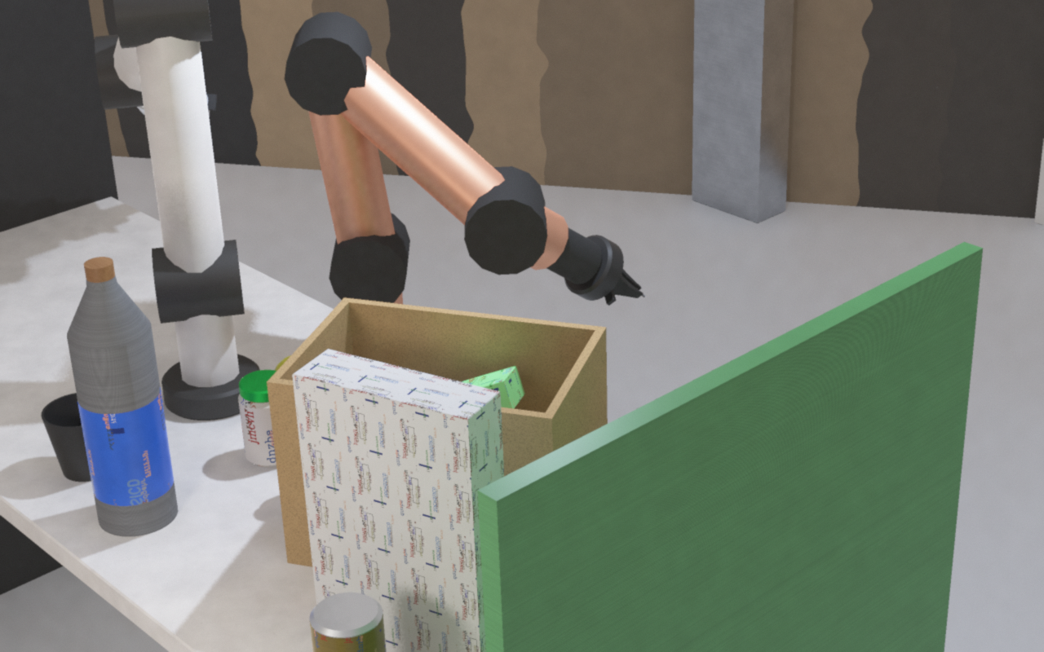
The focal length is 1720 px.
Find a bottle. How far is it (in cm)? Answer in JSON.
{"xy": [121, 407], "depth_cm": 181.6}
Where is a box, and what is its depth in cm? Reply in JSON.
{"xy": [399, 494], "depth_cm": 157.6}
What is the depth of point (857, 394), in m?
1.472
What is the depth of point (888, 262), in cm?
392.8
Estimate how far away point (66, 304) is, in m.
2.422
